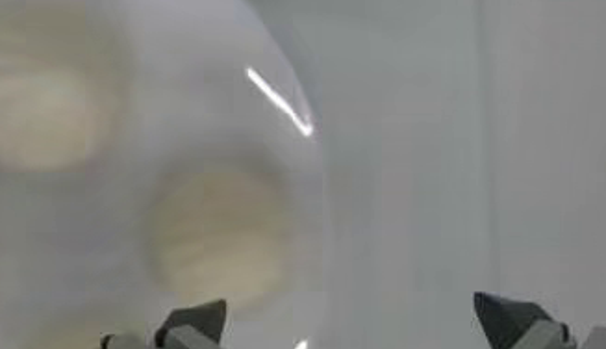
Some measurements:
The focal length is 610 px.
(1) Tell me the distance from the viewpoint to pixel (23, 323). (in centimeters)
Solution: Somewhere near 28.5 cm.
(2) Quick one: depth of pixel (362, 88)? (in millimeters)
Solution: 437 mm, roughly.
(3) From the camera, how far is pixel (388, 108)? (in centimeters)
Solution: I'd say 45.1 cm.
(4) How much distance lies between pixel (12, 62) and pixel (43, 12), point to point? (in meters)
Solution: Around 0.029 m.
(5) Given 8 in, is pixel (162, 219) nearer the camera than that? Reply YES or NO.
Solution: NO.
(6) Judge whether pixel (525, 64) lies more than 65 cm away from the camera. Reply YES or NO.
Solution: NO.
